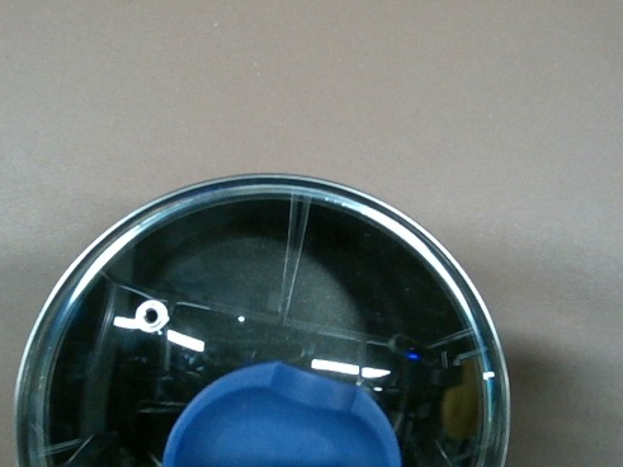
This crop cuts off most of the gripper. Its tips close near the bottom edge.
1. In this wrist-cam shot, is the lid at x=237, y=273 on the left or the right side of the fingers?
That's left.
2. Which way, up or down in its own camera frame, should the end effector shift to point directly at the lid at x=237, y=273?
That's a move up.
